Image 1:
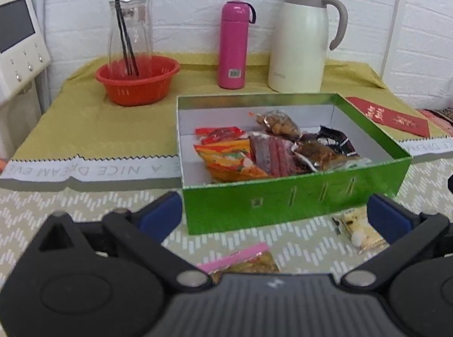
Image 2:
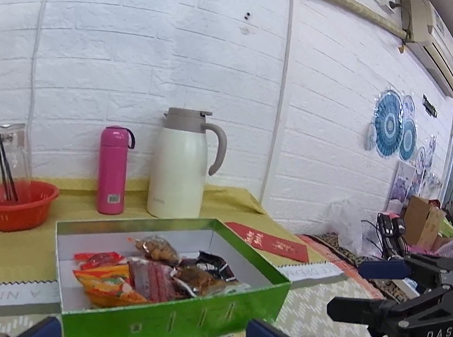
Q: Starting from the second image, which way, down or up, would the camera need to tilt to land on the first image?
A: Down.
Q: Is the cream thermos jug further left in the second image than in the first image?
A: Yes.
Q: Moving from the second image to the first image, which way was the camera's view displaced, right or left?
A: Left.
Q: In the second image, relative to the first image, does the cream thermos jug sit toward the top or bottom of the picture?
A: Bottom.
